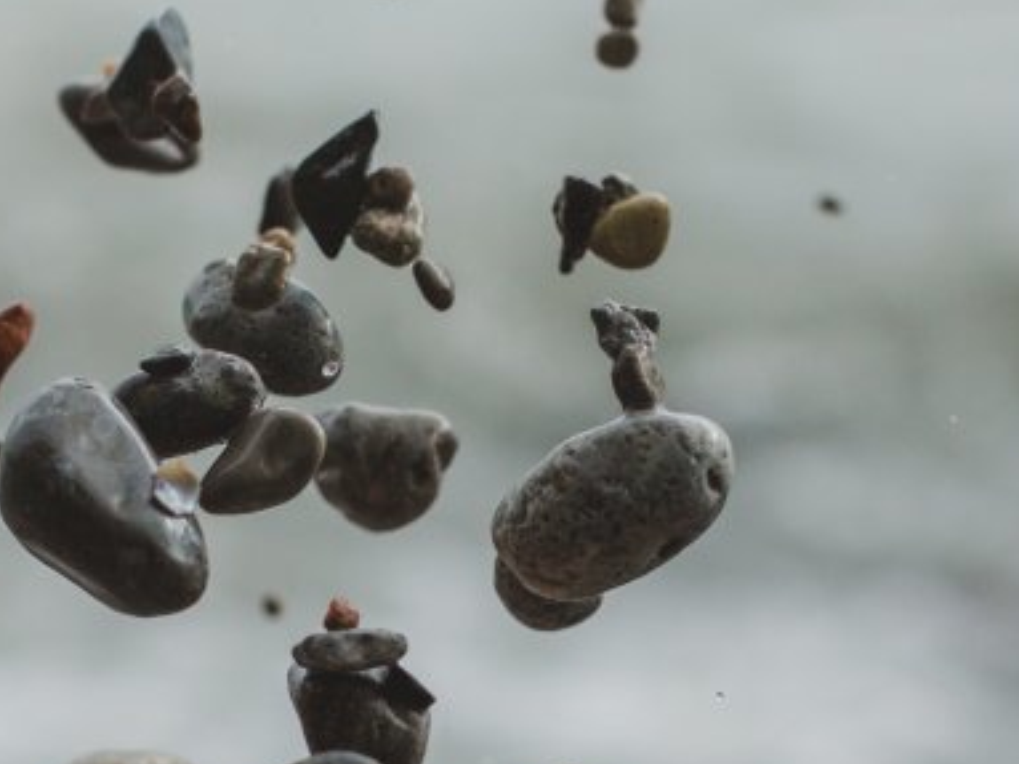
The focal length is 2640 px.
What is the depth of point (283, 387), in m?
0.35
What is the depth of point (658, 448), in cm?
32.6
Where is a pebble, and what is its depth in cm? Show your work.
Location: (97, 504)
Endpoints: (25, 405), (176, 610)
Size in the image = sqrt((176 - 25)^2 + (610 - 405)^2) = 255 px
Real size ≈ 3.1 cm
Distance = focal length * real size / size in the image = 2640 * 3.1 / 255 = 32.1 cm
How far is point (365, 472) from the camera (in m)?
0.34
